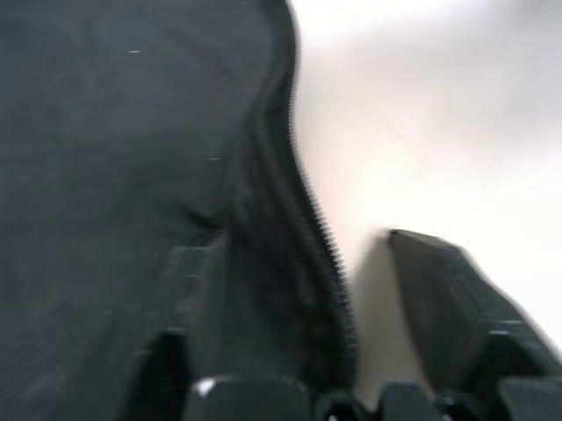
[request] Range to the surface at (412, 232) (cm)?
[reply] 10.4 centimetres
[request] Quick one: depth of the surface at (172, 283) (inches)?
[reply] 2.6 inches
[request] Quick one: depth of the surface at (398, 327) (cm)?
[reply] 9.1 centimetres
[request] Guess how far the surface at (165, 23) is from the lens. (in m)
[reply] 0.176 metres
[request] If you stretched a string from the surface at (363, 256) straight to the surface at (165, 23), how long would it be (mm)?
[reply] 158 millimetres
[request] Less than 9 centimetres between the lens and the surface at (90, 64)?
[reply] no
